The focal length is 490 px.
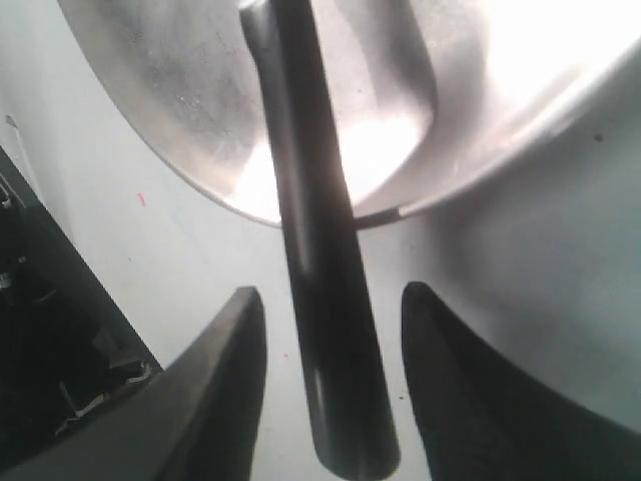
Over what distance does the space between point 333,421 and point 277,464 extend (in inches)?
6.04

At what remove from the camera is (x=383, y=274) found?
147 millimetres

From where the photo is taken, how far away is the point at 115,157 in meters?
0.278

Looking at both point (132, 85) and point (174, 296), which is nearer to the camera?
point (132, 85)

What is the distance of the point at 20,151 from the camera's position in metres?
0.438

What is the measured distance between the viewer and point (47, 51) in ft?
1.026

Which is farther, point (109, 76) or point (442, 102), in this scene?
point (109, 76)

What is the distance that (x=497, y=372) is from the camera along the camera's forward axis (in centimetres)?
7.9

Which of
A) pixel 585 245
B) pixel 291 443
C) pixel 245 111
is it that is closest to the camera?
pixel 585 245

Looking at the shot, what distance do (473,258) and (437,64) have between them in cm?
4.7

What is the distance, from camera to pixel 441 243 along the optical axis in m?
0.129

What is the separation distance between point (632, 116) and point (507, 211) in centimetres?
3.2

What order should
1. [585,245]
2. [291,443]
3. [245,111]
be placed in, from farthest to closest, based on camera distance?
[291,443] > [245,111] > [585,245]

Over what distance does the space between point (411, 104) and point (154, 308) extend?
9.25 inches

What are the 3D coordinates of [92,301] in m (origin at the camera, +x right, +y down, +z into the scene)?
(-0.184, 0.068, 0.404)

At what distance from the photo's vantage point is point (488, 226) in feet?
0.383

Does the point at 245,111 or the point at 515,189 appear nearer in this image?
the point at 515,189

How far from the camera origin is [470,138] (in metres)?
0.105

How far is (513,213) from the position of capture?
111 mm

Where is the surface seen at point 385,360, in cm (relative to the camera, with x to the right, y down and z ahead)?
(2.1, 4.6, 15.9)

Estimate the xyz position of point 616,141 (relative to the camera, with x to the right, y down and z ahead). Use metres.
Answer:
(0.055, -0.014, 0.092)

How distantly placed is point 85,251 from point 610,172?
367 millimetres

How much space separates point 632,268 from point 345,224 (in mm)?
56
